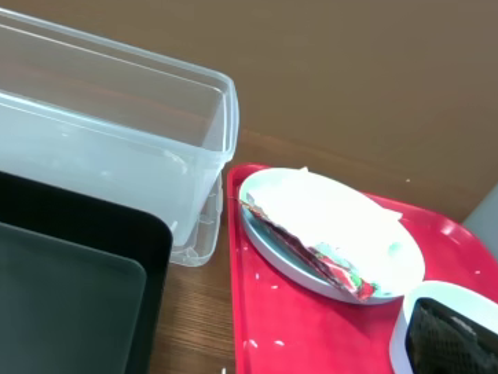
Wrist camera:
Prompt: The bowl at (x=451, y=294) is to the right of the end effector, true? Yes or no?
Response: yes

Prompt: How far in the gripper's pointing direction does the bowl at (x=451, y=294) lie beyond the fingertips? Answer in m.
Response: 0.195

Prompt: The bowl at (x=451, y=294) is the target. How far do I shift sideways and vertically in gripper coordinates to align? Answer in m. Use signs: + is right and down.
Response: (0.200, 0.172)

